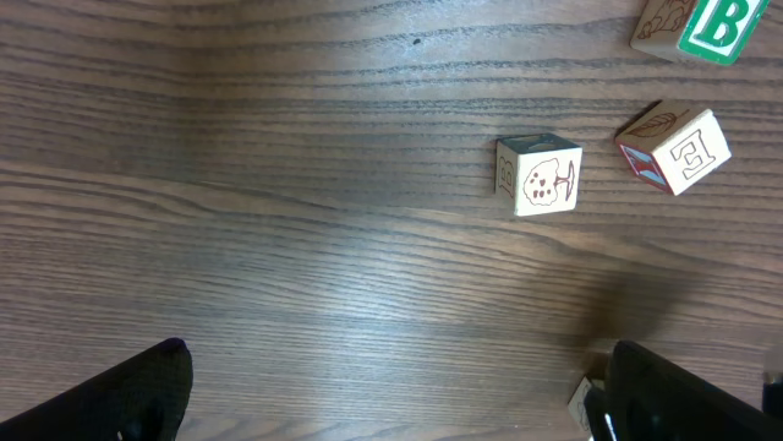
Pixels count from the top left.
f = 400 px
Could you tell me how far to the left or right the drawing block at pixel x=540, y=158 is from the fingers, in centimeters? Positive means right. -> 6.5
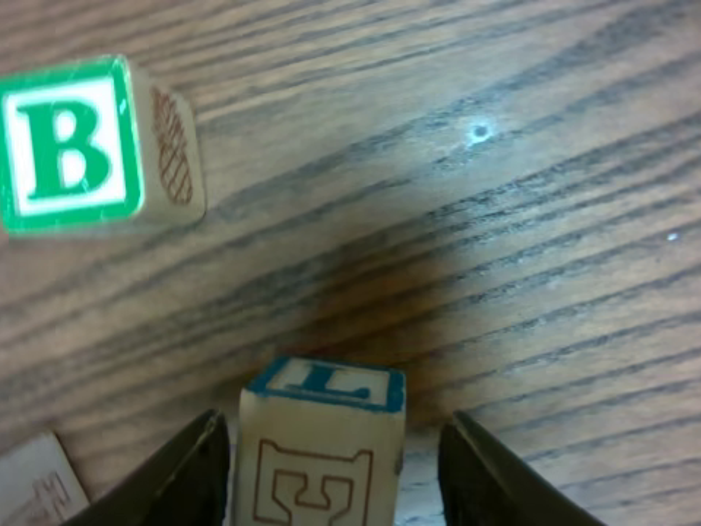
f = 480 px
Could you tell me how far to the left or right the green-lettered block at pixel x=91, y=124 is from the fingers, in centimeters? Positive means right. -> -4.4
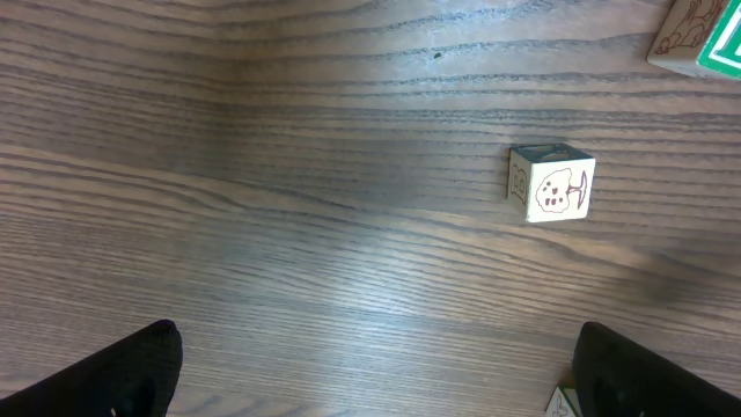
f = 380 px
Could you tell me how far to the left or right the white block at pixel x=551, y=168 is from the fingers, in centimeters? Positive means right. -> 8.3
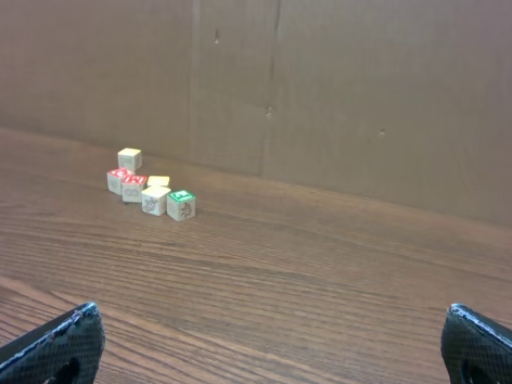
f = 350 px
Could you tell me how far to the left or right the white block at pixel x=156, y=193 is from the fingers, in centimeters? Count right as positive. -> -16.0
